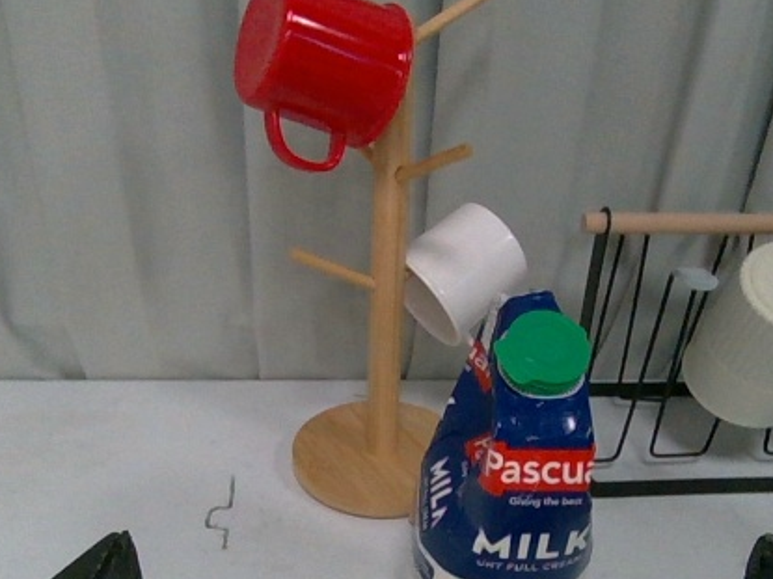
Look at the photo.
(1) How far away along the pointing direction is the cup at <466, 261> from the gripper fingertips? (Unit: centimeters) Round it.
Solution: Approx. 36 centimeters
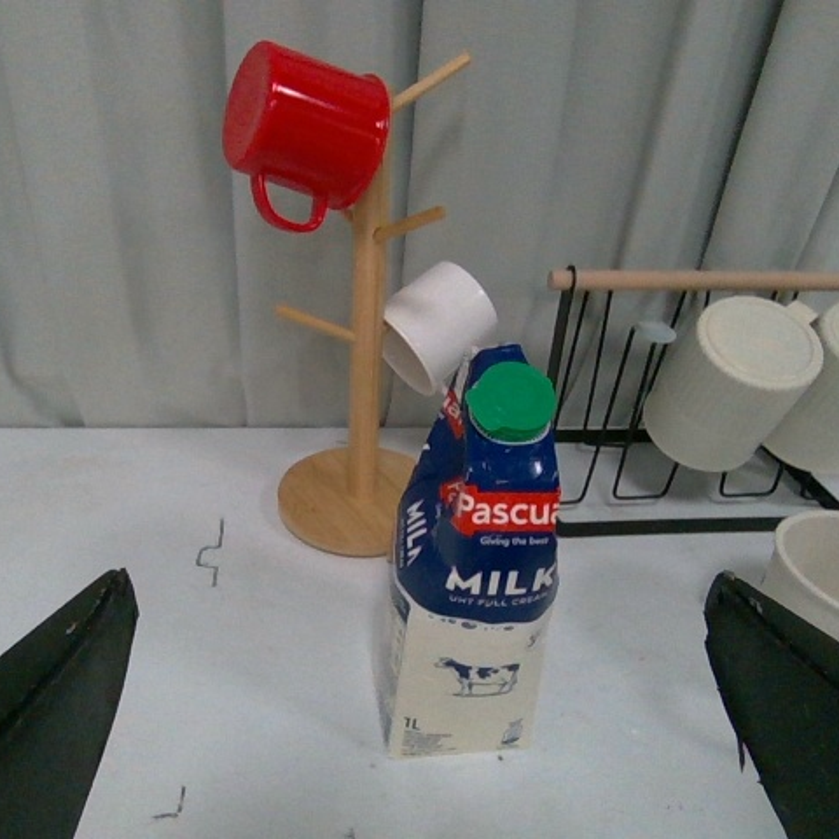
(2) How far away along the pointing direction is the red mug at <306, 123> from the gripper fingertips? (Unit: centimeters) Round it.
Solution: Approx. 31 centimeters
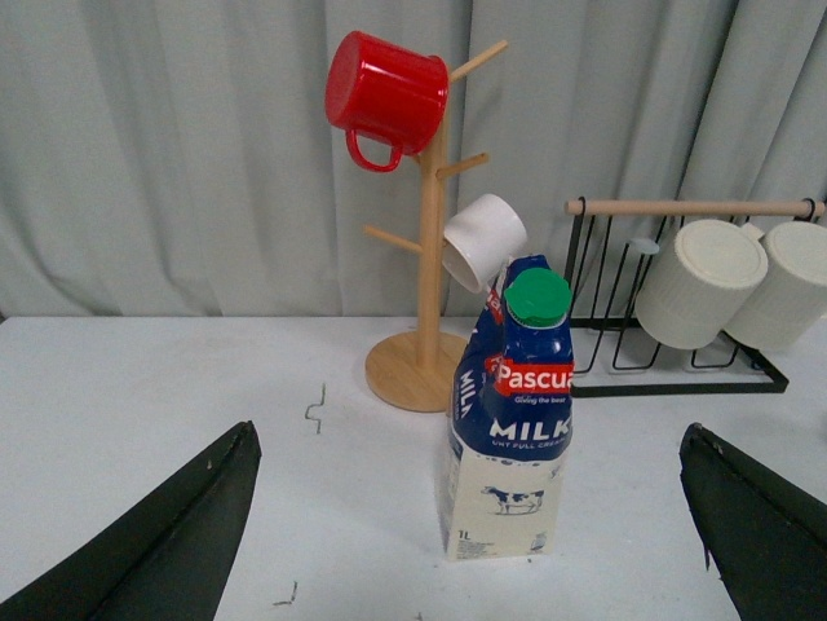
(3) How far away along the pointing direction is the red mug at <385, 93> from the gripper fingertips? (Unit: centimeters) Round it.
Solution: Approx. 31 centimeters
